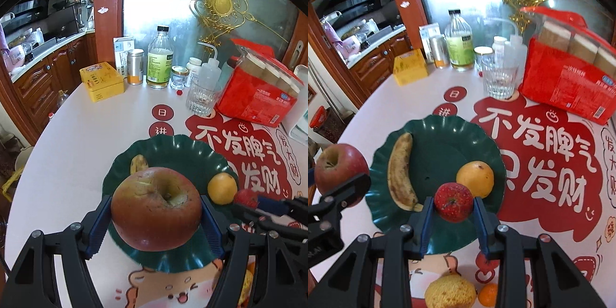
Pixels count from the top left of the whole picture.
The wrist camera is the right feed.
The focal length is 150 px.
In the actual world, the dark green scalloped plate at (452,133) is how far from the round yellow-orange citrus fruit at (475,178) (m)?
0.107 m.
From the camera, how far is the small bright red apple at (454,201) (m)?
0.104 m.
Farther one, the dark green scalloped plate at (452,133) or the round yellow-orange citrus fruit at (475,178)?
The dark green scalloped plate.
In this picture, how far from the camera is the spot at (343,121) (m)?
1.021 m.
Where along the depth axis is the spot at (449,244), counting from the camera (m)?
0.170 m.
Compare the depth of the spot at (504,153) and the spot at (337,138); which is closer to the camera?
The spot at (504,153).
